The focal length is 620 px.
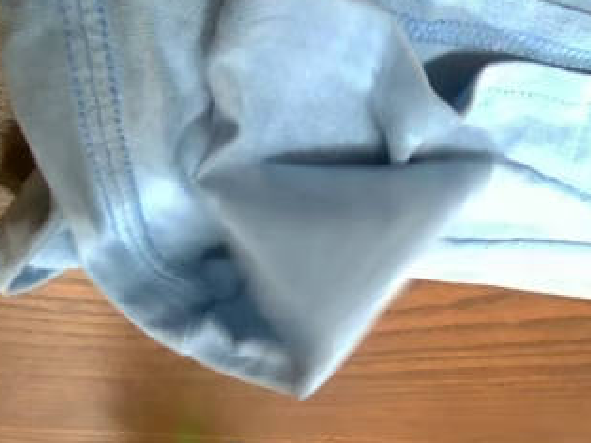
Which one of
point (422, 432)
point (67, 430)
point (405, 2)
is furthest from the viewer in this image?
point (422, 432)

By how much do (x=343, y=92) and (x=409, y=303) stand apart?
12.4 centimetres

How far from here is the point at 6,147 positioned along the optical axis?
0.180m

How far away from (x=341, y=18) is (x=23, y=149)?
0.327ft

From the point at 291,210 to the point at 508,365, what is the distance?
19.0 cm

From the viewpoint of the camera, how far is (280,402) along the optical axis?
0.966 feet

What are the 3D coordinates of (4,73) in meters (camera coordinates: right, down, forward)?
(-0.079, -0.040, 0.166)

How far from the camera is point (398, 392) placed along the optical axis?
0.305m

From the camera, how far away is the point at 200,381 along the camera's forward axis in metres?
0.272

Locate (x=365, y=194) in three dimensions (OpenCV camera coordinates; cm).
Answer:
(1.9, -0.7, 16.9)

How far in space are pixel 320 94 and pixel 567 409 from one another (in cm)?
27.5

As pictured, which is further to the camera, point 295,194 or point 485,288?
point 485,288

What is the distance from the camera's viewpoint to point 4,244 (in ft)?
0.565

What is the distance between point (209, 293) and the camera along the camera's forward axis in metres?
0.185

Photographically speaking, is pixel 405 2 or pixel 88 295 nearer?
pixel 405 2

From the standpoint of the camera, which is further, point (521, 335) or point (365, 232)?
point (521, 335)

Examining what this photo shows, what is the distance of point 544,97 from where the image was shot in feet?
0.600

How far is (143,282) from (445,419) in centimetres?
21.8

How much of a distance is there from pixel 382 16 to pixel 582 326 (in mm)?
203

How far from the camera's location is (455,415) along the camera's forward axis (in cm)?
33.1

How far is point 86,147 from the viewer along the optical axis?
15.9 cm

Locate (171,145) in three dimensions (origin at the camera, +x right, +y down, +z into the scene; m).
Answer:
(-0.033, -0.020, 0.165)

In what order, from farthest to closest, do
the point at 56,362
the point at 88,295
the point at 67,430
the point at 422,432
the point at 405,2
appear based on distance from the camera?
the point at 422,432
the point at 67,430
the point at 56,362
the point at 88,295
the point at 405,2
